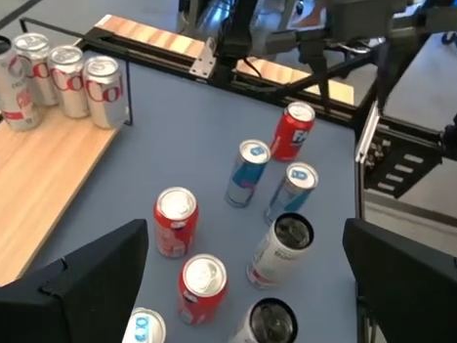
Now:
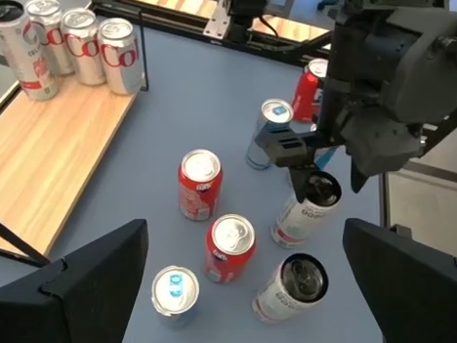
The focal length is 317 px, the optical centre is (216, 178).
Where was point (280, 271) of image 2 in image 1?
[249, 316]
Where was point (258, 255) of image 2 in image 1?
[229, 297]
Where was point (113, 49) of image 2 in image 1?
[98, 85]
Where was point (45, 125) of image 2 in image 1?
[24, 156]
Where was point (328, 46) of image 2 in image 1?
[309, 89]
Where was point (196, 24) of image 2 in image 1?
[183, 63]
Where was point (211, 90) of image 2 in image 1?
[194, 126]
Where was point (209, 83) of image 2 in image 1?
[192, 120]
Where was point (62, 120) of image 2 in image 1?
[42, 151]
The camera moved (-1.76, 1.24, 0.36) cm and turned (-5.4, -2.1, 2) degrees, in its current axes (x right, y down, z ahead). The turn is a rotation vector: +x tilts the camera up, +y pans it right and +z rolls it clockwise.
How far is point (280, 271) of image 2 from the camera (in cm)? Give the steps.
Match in image 1: (249, 316)
Lens distortion: small
Corrected for the turn = (249, 316) rotated by (5.4, 2.1, -2) degrees = (264, 281)
Disparity in x = 264 - 280 = -16 px
Pixels from centre = 264 - 216 = 48 px
Depth = (focal length * move right - pixels from centre * move ahead) / disparity = (317 * (-1.76) - 48 * 0.36) / (-16) = (-557.92 - 17.28) / (-16) = -575.2 / (-16) = 36.0 cm
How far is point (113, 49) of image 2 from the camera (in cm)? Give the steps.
Match in image 1: (98, 85)
Lens distortion: small
Corrected for the turn = (98, 85) rotated by (5.4, 2.1, -2) degrees = (104, 57)
Disparity in x = 104 - 113 = -9 px, too small to triangulate
Depth: about 52.4 cm
